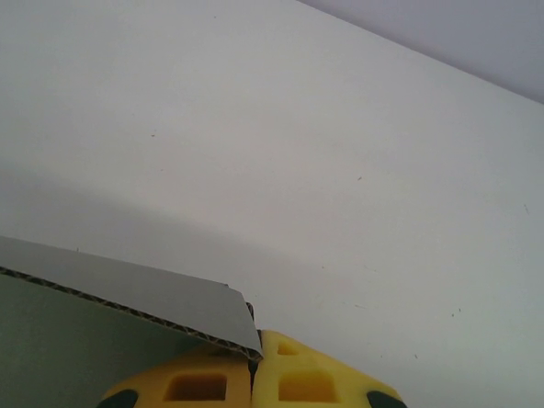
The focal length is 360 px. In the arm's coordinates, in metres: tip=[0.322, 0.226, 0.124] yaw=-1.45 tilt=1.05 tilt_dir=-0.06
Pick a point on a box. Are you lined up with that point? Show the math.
Box: at (57, 323)
Where the gripper would land if lowered straight down: (190, 401)
Offset right in the picture ≈ -0.070 m
Offset up in the picture ≈ 0.032 m
Picture right, in the arm's axes = (cos(yaw), sin(yaw)) = (cos(-1.45), sin(-1.45)) = (0.121, -0.993)
Picture up, in the arm's axes = (-sin(yaw), cos(yaw)) = (0.993, 0.121)
Move = offset right · picture right + offset up · picture up = -0.070 · (0.121, -0.993) + 0.032 · (0.993, 0.121) = (0.023, 0.073) m
Goal = tip + move = (0.322, 0.226) + (0.023, 0.073) = (0.345, 0.299) m
Length of the move = √(0.023² + 0.073²) = 0.077 m
Lined up (within 0.02 m)? 0.077 ≥ 0.02, so no
